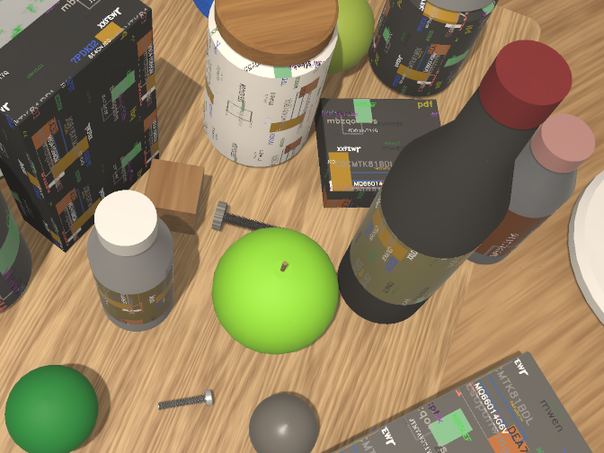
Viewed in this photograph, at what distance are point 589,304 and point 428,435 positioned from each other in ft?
0.531

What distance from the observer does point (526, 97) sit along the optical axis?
27.7 centimetres

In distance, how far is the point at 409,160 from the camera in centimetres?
35.3

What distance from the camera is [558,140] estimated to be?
15.76 inches

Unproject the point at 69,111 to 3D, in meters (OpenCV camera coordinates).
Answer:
(-0.115, -0.057, 0.359)

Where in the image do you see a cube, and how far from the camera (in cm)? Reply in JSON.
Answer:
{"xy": [176, 193], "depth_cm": 45.7}

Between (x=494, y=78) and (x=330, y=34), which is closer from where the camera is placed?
(x=494, y=78)

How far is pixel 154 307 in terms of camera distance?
16.55 inches

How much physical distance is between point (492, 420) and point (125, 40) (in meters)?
0.291

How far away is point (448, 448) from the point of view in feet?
1.369

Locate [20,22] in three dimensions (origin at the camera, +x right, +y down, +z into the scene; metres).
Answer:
(-0.344, -0.249, 0.883)

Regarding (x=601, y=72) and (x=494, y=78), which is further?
(x=601, y=72)

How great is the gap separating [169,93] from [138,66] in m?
0.134

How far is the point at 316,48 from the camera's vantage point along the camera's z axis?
1.333ft

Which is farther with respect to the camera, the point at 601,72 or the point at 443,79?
the point at 601,72

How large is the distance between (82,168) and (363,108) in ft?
0.663

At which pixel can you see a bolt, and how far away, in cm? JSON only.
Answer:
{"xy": [188, 401], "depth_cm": 43.3}

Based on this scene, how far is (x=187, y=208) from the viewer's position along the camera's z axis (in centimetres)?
45.4

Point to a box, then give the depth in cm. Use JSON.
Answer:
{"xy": [365, 143], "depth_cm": 50.1}

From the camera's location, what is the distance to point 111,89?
381 mm
